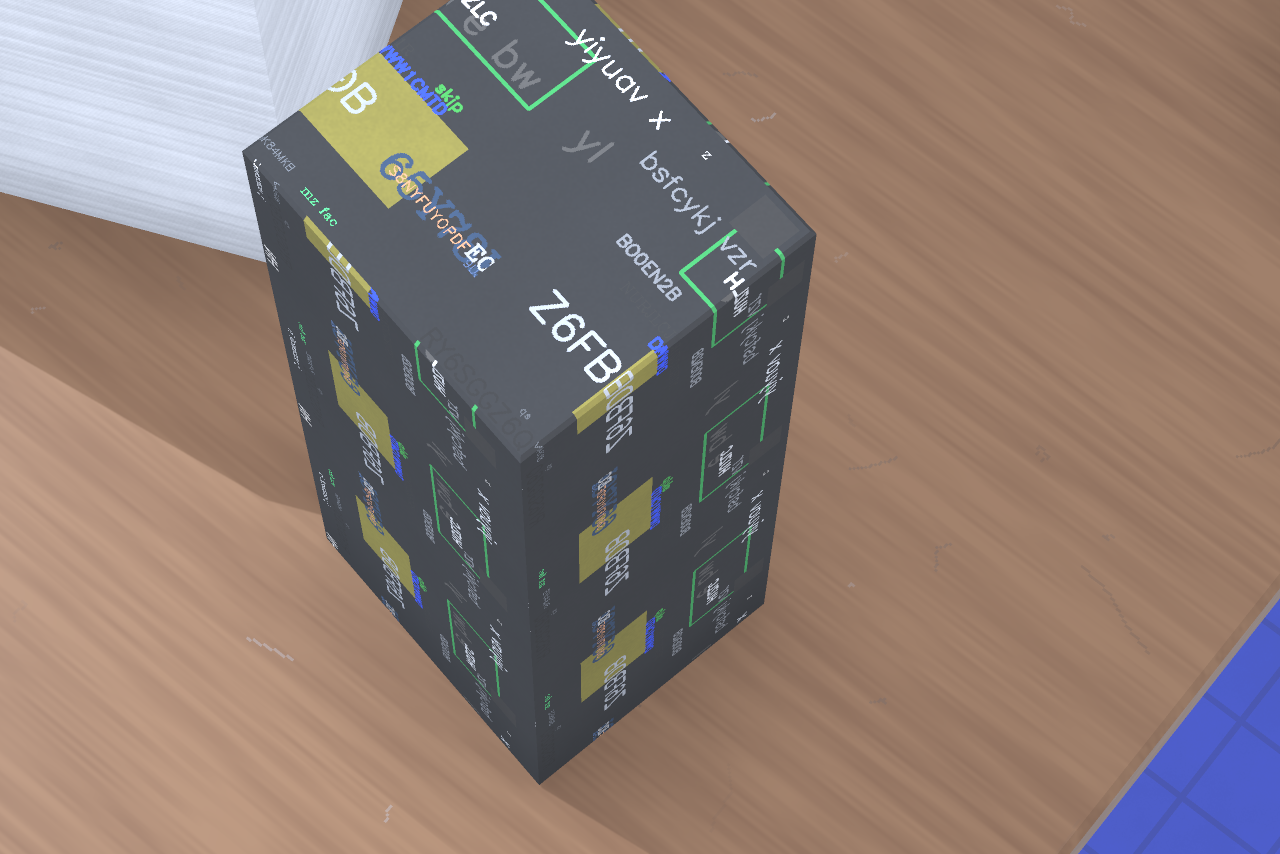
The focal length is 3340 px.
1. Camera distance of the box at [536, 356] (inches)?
21.9
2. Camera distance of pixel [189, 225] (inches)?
30.3
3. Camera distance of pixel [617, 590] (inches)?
25.7
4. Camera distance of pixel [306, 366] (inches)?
25.4
